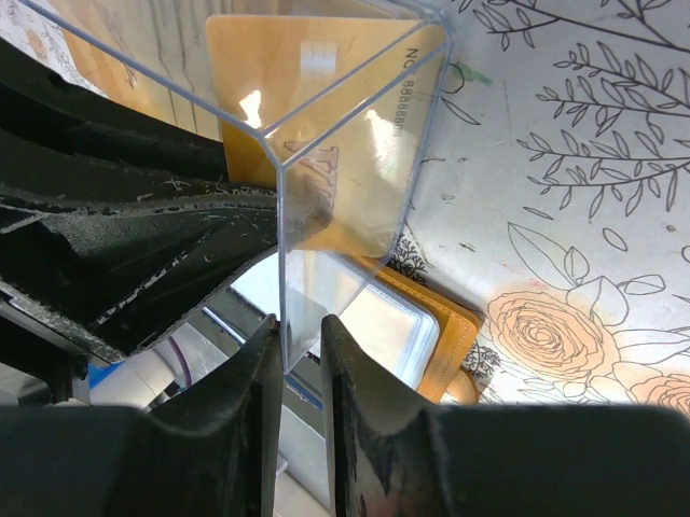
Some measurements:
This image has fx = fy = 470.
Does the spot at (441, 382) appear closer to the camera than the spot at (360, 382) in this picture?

No.

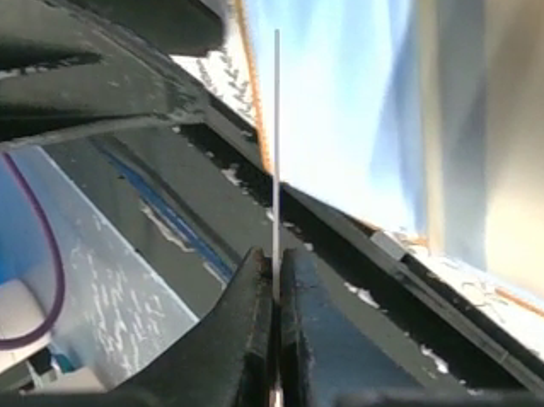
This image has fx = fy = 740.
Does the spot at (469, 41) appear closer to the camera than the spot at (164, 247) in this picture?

Yes.

